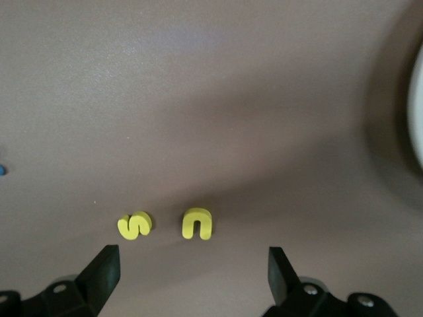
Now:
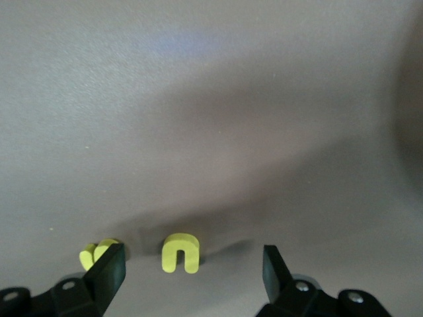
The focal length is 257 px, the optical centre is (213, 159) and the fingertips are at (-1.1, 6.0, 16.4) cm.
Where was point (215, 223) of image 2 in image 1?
[225, 200]
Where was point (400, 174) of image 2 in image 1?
[369, 165]
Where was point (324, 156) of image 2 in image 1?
[311, 150]
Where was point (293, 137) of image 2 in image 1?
[287, 135]
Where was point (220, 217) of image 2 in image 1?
[230, 195]
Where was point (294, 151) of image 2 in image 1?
[288, 145]
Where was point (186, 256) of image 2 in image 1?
[202, 226]
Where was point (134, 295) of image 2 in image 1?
[158, 257]
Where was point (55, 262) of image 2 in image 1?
[96, 229]
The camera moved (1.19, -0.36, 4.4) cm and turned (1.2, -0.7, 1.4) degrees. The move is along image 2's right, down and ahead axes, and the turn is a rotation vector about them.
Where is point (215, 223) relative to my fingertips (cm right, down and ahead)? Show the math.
Match in image 1: (225, 200)
Lens distortion: small
With the camera's turn undone = (225, 200) rotated by (-1.2, 0.7, -1.4) degrees = (229, 205)
Shift in y = 205 - 223 = -18 px
Pixels from centre = 205 - 159 = 46 px
Depth = (focal length * move down - pixels from centre * move ahead) / shift = (257 * (-0.36) - 46 * 4.4) / (-18) = (-92.52 - 202.4) / (-18) = -294.92 / (-18) = 16.4 cm
Right of the camera = (x - centre x) * depth / focal length = (215 - 213) * 16.4 / 257 = 0.1 cm
Down from the camera = (y - centre y) * depth / focal length = (223 - 159) * 16.4 / 257 = 4.1 cm
Offset = (right, down, depth) - fingertips = (0.1, 4.1, 16.4) - (-1.1, 6.0, 16.4) = (1.2, -1.9, 0.0) cm
Between the fingers? no
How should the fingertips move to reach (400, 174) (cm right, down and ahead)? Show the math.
Match in image 1: (369, 165)
Lens distortion: small
With the camera's turn undone = (369, 165) rotated by (-1.2, 0.7, -1.4) degrees = (374, 167)
Shift in x = 374 - 400 = -26 px
Pixels from centre = 374 - 213 = 161 px
Depth = (focal length * move right - pixels from centre * move ahead) / shift = (257 * 1.19 - 161 * 4.4) / (-26) = (305.83 - 708.4) / (-26) = -402.57 / (-26) = 15.5 cm
Right of the camera ~ 11.5 cm
Down from the camera ~ 0.9 cm
Offset = (right, down, depth) - fingertips = (11.5, 0.9, 15.5) - (-1.1, 6.0, 16.4) = (12.6, -5.1, -0.9) cm
Between the fingers? no
